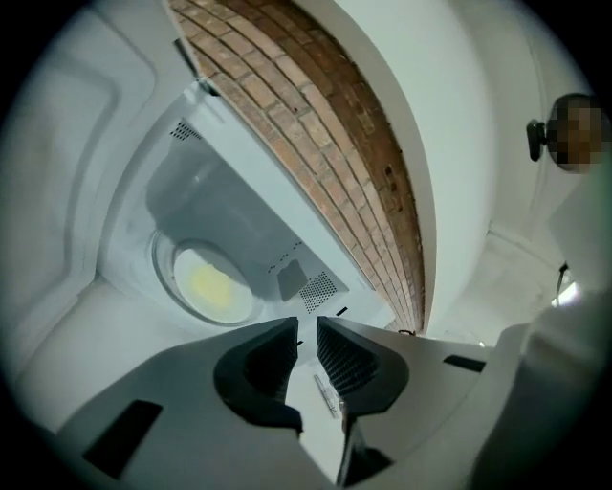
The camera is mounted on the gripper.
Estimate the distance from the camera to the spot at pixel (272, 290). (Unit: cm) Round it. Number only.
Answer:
35
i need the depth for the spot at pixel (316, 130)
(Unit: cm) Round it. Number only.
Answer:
34
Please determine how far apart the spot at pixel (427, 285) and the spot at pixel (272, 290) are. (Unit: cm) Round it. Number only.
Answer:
123
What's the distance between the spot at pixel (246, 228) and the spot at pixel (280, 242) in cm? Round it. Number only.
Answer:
10
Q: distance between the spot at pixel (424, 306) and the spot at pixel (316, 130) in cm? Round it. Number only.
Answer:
203
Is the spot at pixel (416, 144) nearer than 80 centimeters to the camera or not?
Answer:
yes
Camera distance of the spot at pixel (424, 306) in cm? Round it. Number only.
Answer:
139
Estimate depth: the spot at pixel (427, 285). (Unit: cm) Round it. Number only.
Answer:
94
